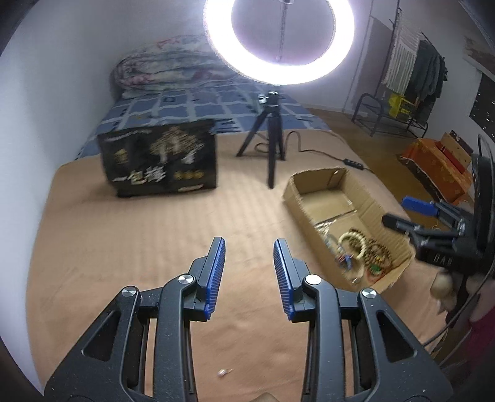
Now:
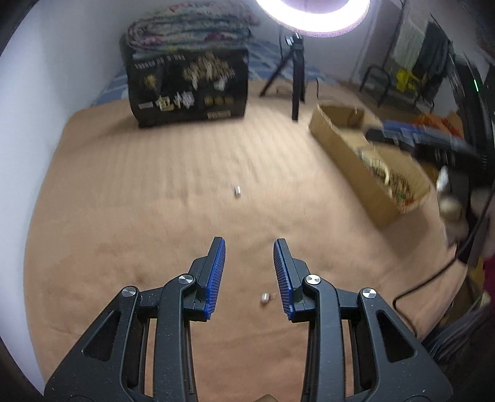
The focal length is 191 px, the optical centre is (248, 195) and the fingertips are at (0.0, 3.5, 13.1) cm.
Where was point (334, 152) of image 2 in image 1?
[305, 230]
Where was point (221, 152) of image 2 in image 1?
[189, 234]
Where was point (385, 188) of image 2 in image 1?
[354, 270]
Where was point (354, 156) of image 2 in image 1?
[320, 241]
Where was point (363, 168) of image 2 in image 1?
[330, 254]
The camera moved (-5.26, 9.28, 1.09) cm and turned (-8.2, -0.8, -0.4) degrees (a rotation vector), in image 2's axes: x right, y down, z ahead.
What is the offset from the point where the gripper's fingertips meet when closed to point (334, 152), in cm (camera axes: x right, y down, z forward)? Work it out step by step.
Same point in image 1: (305, 230)
Lens distortion: too large to triangulate
Depth ≈ 31.4 cm
Right of the camera ≈ 15.7 cm
Down from the camera ≈ -7.7 cm
Offset = (right, down, depth) − fingertips = (15.7, -7.7, 31.4) − (0.0, 3.5, 13.1) = (15.7, -11.2, 18.3) cm
Between the fingers? no
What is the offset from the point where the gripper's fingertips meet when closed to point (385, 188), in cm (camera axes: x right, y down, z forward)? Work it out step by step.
Same point in image 1: (354, 270)
Lens distortion: too large to triangulate
Depth ≈ 22.1 cm
Right of the camera ≈ 19.5 cm
Down from the camera ≈ -1.1 cm
Offset = (right, down, depth) − fingertips = (19.5, -1.1, 22.1) − (0.0, 3.5, 13.1) = (19.5, -4.6, 9.0) cm
Between the fingers? no
